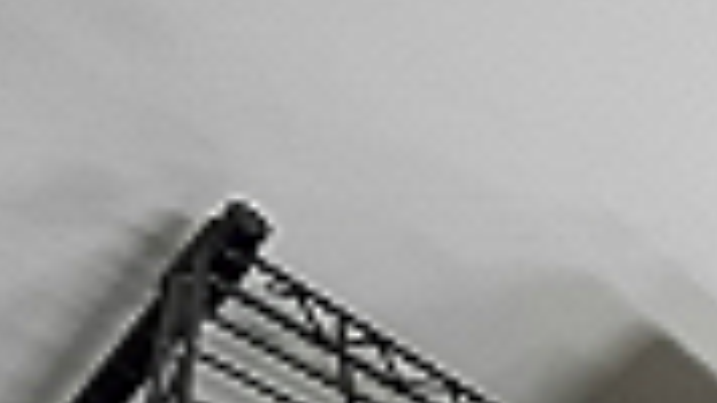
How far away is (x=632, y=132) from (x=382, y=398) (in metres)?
0.245

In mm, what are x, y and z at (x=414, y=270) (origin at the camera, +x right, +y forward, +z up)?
(37, 464, -44)

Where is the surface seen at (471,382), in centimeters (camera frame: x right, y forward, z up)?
(8.1, 50.5, -13.0)

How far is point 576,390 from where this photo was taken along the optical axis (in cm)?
51.9

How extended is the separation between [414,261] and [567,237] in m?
0.105

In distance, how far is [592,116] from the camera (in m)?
0.440

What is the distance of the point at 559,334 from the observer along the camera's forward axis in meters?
0.499

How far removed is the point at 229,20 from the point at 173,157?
0.086 meters

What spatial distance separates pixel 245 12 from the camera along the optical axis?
38.9 cm

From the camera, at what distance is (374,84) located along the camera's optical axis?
412 millimetres

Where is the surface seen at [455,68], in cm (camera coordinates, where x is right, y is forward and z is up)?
(5.6, 41.6, 7.6)

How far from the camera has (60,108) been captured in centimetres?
41.3

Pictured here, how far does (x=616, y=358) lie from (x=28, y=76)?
418 millimetres

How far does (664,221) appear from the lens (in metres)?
0.475

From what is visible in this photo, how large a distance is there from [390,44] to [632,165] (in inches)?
7.05

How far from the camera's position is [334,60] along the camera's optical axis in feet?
1.326

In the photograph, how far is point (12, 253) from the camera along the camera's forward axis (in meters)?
0.440

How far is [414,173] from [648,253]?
0.182 meters
